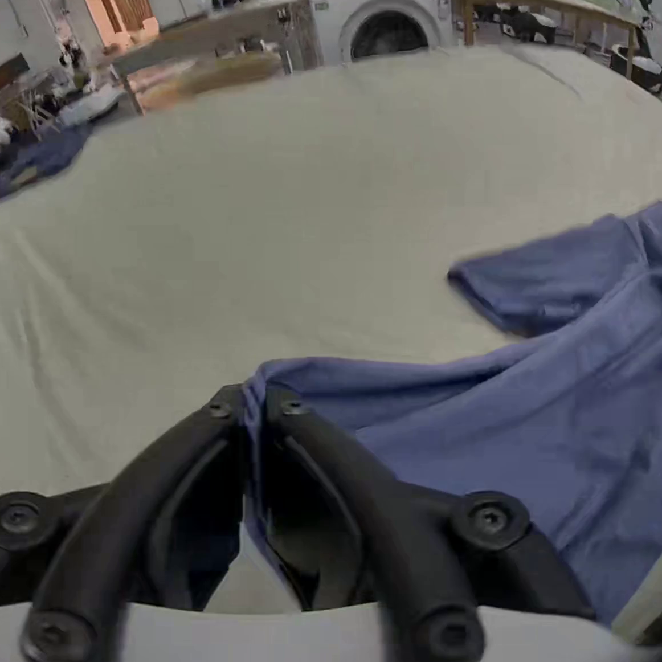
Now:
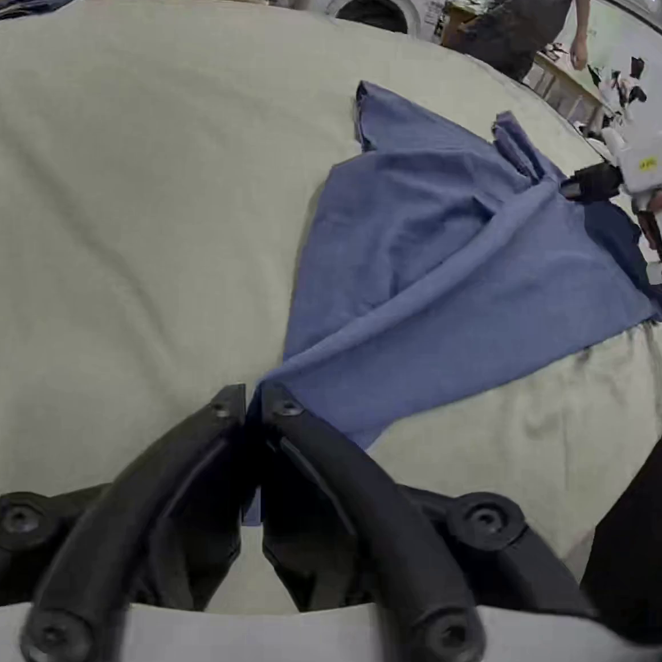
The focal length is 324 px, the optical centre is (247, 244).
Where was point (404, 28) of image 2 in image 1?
[423, 38]
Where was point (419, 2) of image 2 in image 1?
[425, 0]
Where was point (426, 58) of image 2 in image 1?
[458, 85]
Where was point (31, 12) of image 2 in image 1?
[50, 172]
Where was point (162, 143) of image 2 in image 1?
[190, 403]
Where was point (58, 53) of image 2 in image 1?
[80, 252]
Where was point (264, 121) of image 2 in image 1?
[286, 340]
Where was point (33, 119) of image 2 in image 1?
[75, 372]
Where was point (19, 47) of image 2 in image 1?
[45, 240]
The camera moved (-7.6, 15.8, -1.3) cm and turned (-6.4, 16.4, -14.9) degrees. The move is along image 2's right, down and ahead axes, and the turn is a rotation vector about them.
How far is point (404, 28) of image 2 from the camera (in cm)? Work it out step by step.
Same point in image 1: (423, 38)
Lens distortion: too large to triangulate
Depth by eye ≈ 111.6 cm
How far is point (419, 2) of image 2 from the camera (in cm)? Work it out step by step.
Same point in image 1: (425, 0)
Lens distortion: too large to triangulate
Depth by eye ≈ 99.3 cm
